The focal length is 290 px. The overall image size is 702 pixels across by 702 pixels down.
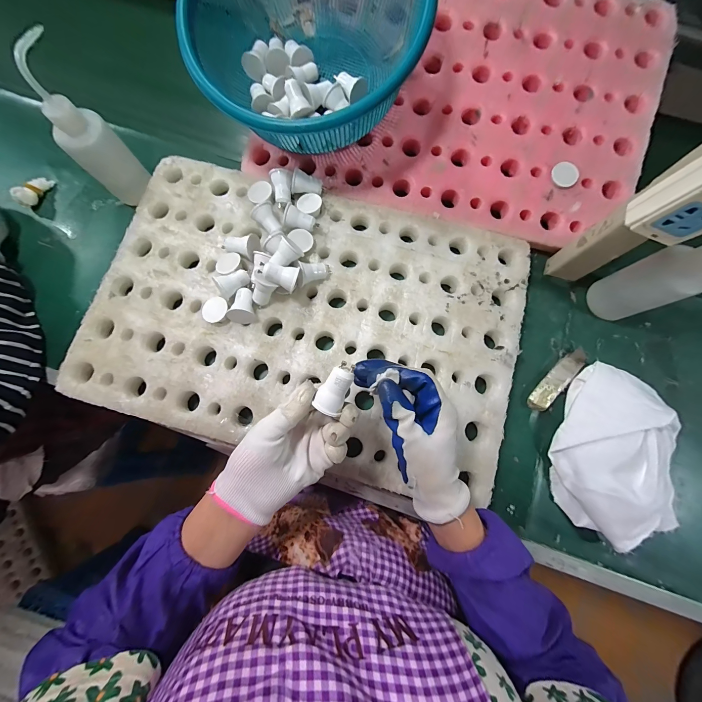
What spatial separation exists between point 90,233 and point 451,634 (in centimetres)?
66.9

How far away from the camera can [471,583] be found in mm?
277

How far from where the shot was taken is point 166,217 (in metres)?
0.421

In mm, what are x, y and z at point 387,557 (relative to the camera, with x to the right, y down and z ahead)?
(40, 223, 319)

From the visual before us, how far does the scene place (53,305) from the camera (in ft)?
1.412

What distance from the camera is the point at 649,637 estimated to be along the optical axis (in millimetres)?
1037

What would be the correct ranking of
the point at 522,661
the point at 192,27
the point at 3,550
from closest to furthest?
1. the point at 522,661
2. the point at 192,27
3. the point at 3,550

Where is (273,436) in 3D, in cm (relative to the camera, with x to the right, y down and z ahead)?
(-6.7, 7.5, 25.6)

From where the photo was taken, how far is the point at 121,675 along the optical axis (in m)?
0.214

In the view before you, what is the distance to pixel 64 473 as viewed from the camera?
550 mm

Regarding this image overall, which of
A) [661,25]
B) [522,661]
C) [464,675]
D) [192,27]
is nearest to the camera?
[464,675]

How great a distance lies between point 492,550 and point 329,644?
0.523 feet

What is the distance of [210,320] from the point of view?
37.7cm

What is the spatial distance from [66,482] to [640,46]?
116.8 centimetres

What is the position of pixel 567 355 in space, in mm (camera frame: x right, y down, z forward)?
(303, 6, 412)

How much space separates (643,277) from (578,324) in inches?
3.50

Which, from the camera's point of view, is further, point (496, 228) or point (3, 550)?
point (3, 550)

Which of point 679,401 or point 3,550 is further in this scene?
point 3,550

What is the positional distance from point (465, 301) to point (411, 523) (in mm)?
306

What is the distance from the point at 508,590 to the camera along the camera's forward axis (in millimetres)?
272

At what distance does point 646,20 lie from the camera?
0.404 m

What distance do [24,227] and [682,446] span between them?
3.299 ft

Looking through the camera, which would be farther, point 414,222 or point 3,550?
point 3,550
